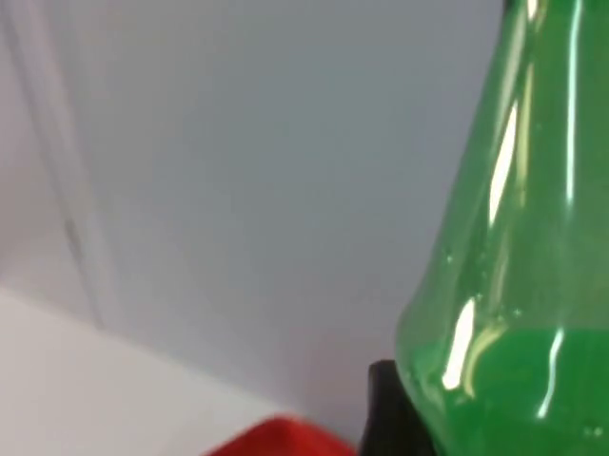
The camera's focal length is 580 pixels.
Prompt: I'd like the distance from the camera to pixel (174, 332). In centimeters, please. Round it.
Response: 58 centimeters

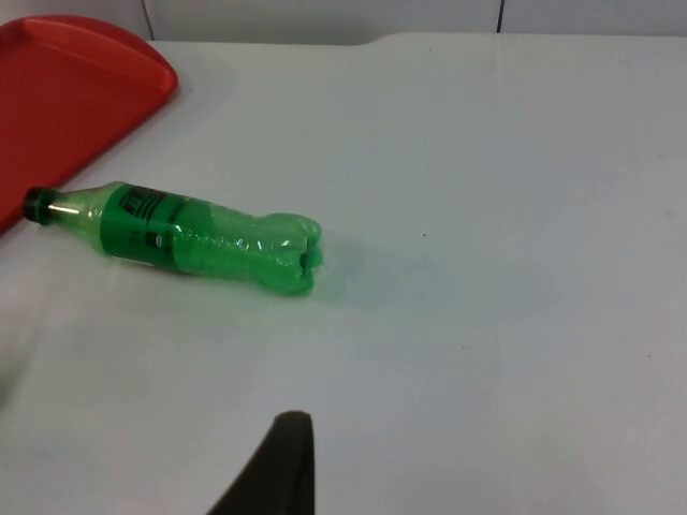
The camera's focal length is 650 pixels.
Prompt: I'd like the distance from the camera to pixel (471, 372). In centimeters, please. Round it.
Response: 44 centimeters

